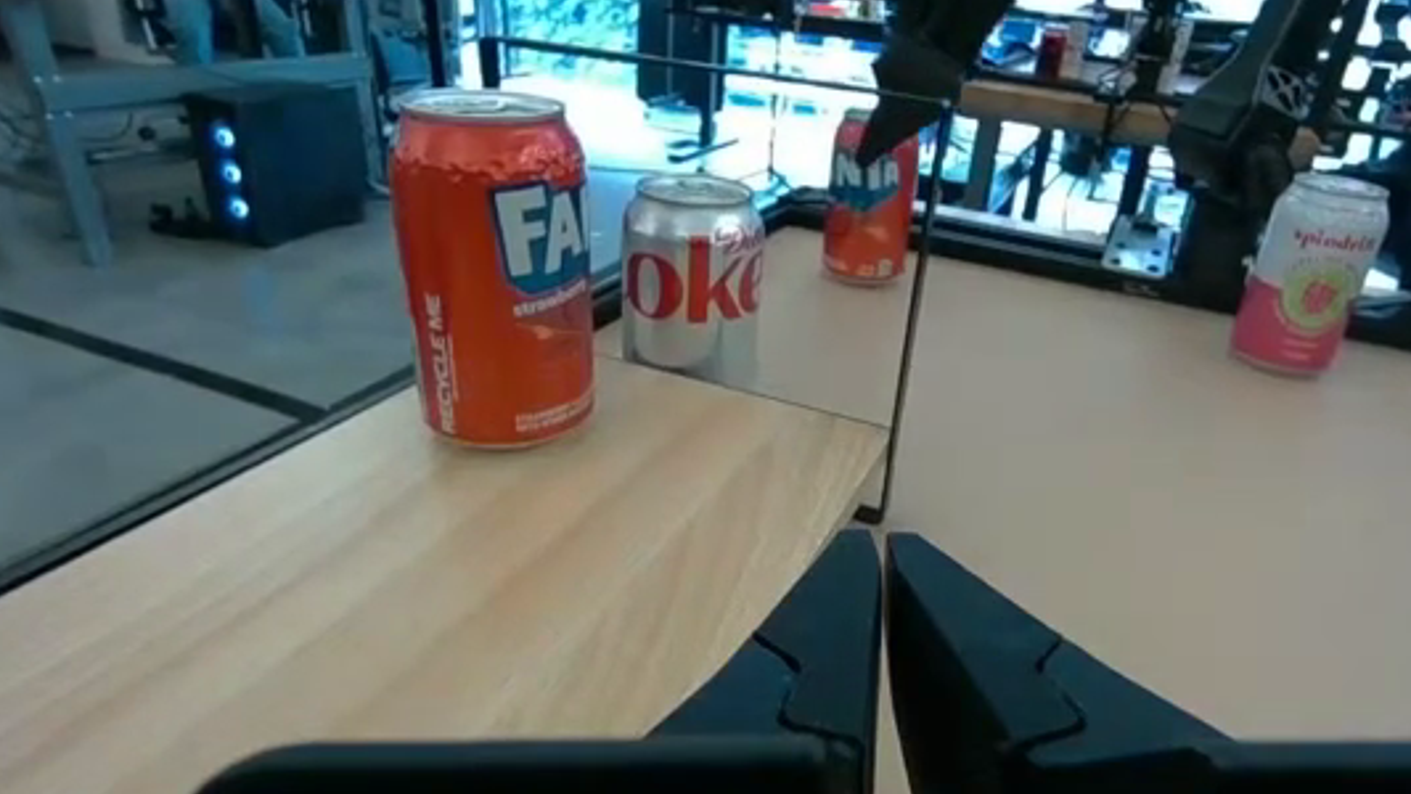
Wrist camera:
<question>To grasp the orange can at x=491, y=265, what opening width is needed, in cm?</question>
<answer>I'd say 6.3 cm.</answer>
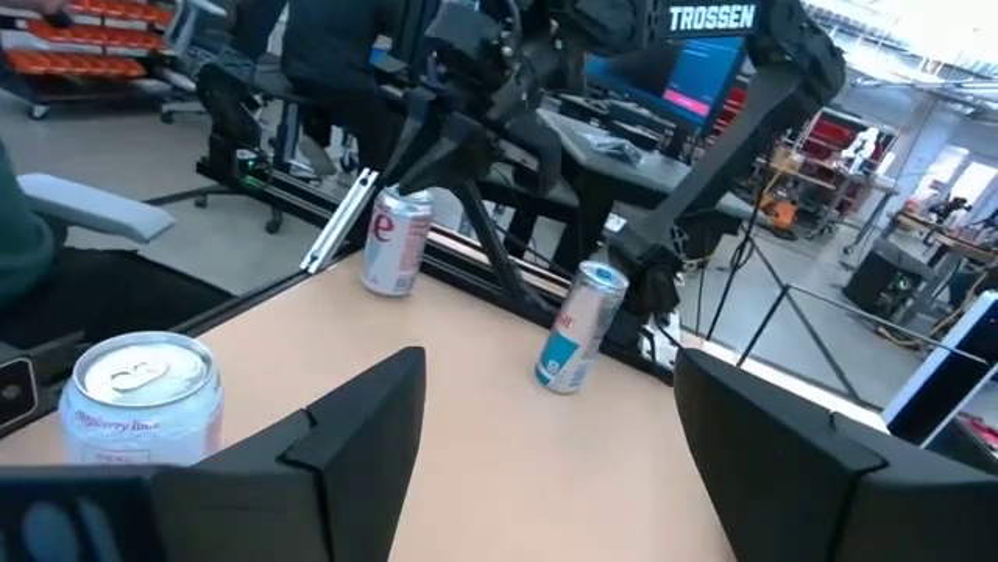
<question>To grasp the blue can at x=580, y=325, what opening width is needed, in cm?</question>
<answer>I'd say 5.1 cm.</answer>
